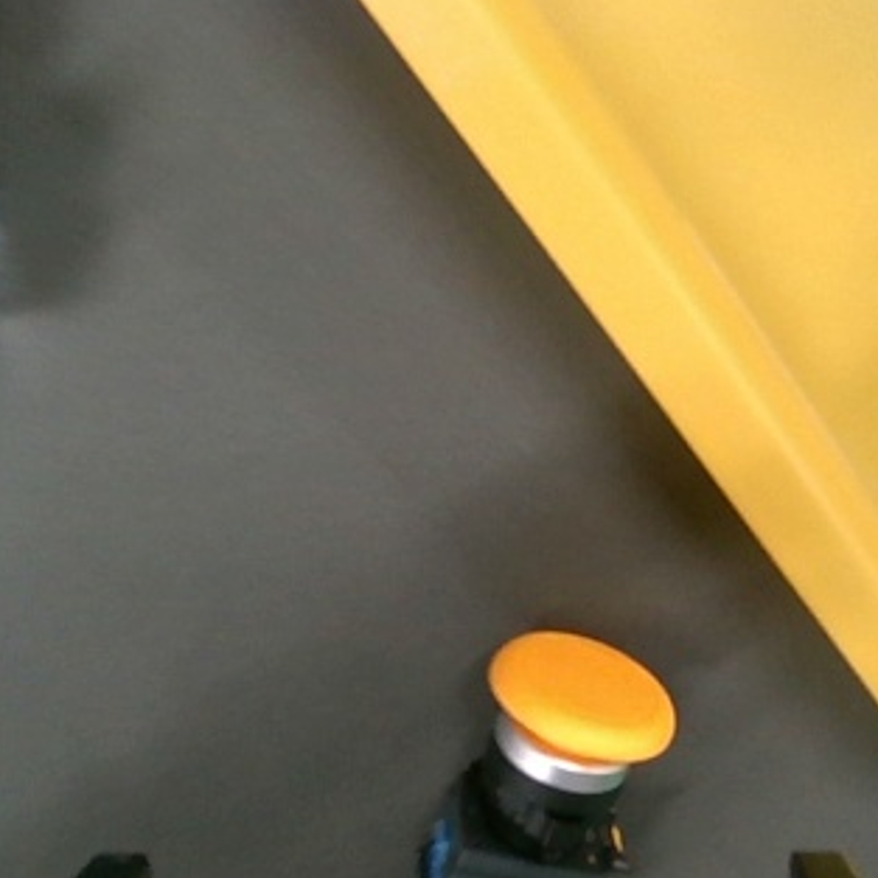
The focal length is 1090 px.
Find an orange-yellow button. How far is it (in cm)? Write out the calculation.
Pixel: (584, 699)
Edge pixels: (497, 656), (667, 742)
Apparent span = sqrt((667 - 497)^2 + (742 - 656)^2) = 191 px
Physical span: about 3.7 cm
Distance from the camera = focal length * physical span / apparent span = 1090 * 3.7 / 191 = 21.1 cm
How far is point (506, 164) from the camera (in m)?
0.175
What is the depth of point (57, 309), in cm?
19.8
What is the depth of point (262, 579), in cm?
21.9
